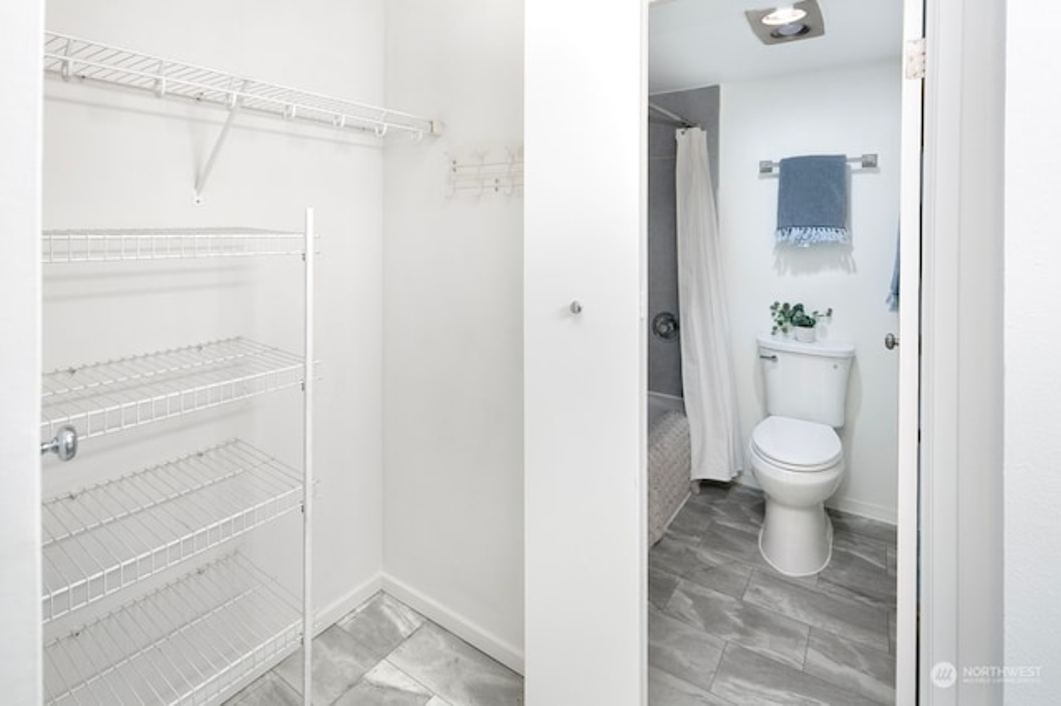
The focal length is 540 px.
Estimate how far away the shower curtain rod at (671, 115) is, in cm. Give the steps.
Edge pixels: (648, 103), (693, 127)
Real size ≈ 24.0 cm
Size in the image = √((693 − 648)² + (127 − 103)²) = 51 px
Depth = focal length × real size / size in the image = 540 × 24.0 / 51 = 254.1 cm
